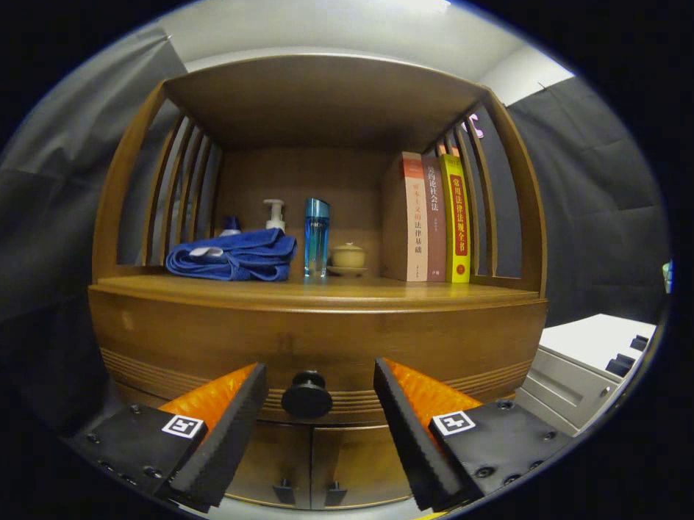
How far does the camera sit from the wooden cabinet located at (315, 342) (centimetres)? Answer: Roughly 18.9cm.
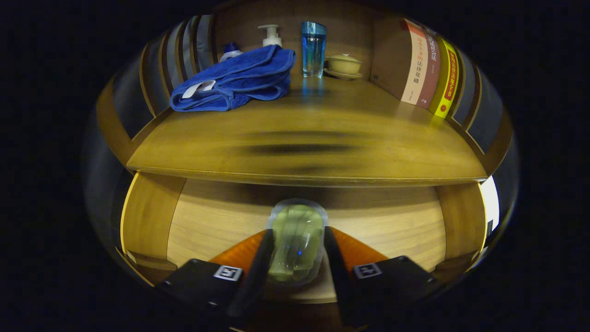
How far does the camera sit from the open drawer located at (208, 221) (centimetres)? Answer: Roughly 18.8cm.
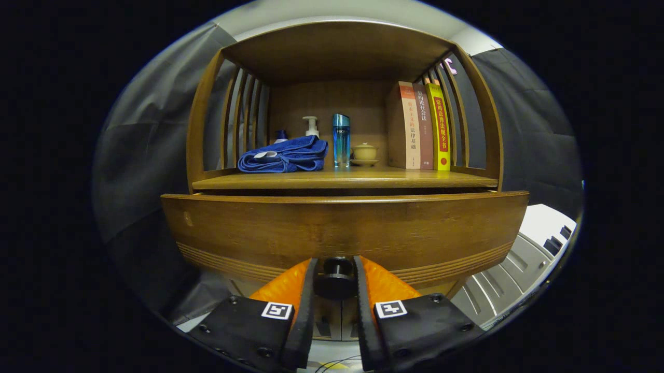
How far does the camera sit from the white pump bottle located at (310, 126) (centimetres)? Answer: Roughly 52.8cm.
